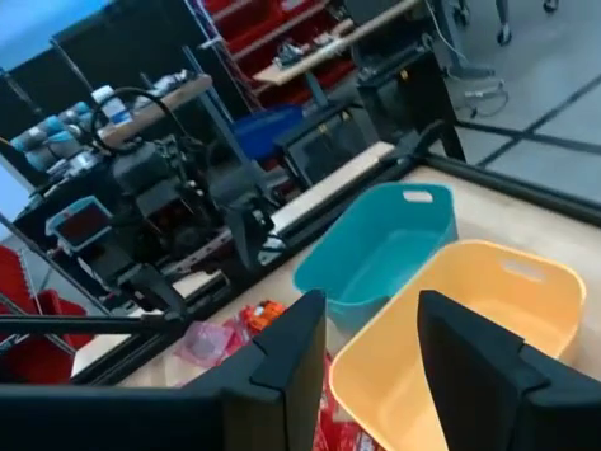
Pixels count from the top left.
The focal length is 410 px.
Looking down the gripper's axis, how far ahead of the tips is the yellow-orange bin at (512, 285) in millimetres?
261 mm.
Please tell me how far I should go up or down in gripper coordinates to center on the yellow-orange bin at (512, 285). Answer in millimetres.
134 mm down.
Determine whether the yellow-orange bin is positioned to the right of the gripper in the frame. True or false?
True.
